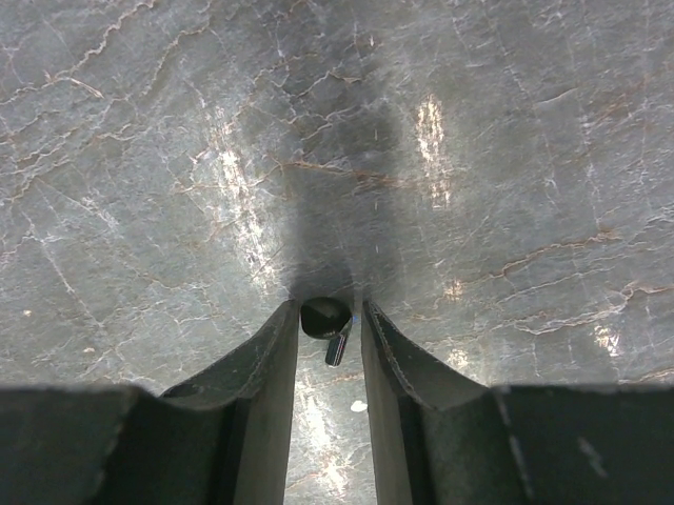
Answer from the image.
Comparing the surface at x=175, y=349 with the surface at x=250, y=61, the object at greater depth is the surface at x=175, y=349.
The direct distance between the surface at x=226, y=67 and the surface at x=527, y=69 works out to 8.7 centimetres.
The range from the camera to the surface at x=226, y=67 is 12.0 centimetres.
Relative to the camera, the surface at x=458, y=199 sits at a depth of 13.3 centimetres.
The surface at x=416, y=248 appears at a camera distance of 14.1 centimetres.
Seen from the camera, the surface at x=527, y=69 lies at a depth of 11.7 centimetres.
